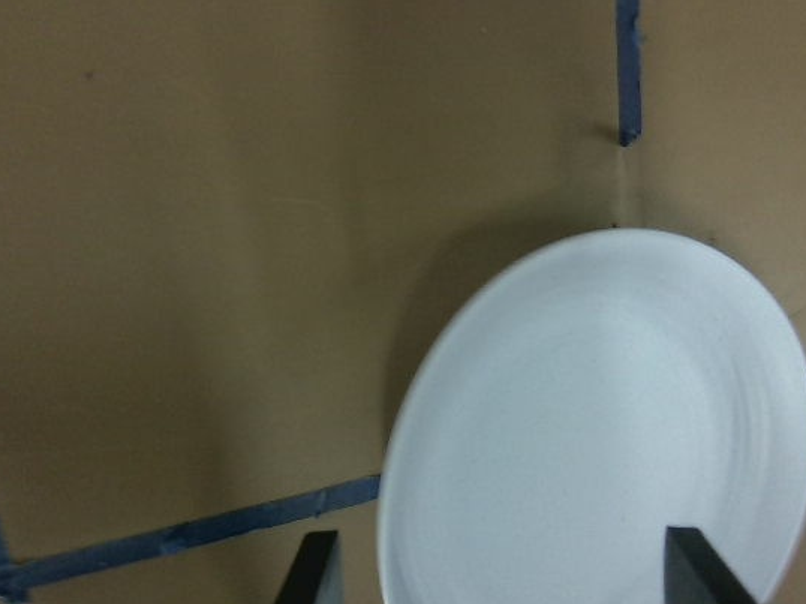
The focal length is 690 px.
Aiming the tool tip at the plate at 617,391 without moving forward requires 6 centimeters to the right and 1 centimeter up.
